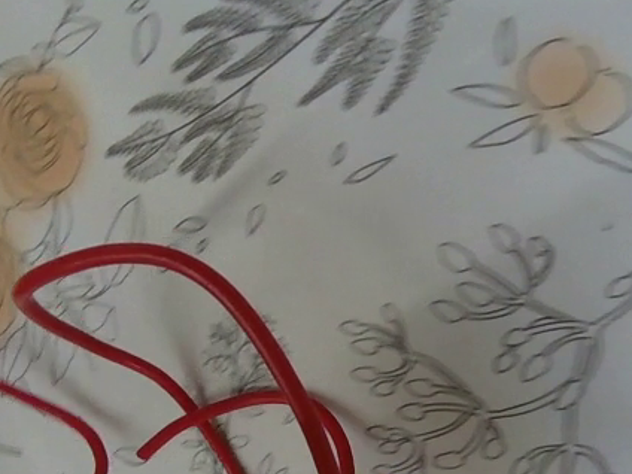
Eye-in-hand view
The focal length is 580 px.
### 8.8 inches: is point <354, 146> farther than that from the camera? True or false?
False

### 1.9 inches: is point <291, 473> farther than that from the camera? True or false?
True

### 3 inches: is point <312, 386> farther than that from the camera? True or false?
True

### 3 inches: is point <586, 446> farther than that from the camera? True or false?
True

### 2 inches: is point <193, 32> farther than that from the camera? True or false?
True

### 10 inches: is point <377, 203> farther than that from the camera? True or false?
False

